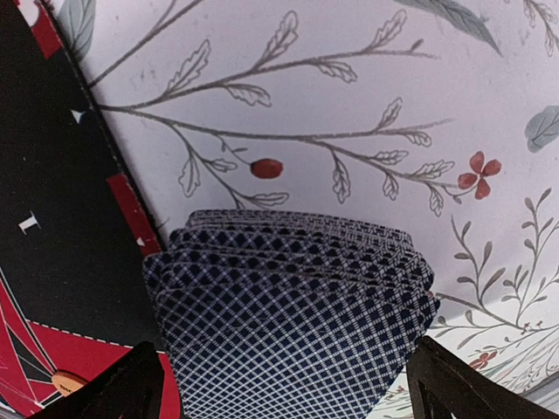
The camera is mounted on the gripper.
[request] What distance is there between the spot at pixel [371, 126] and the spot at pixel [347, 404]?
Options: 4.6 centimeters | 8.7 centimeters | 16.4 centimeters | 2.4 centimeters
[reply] 8.7 centimeters
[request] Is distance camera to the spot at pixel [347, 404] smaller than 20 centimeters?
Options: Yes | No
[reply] Yes
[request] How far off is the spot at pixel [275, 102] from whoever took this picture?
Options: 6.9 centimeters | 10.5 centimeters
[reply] 6.9 centimeters
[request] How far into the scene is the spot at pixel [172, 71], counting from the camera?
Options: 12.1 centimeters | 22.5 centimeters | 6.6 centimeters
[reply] 6.6 centimeters
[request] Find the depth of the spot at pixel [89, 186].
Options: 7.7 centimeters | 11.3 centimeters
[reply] 7.7 centimeters
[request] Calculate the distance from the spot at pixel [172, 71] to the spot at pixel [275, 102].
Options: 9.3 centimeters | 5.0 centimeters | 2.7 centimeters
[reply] 2.7 centimeters
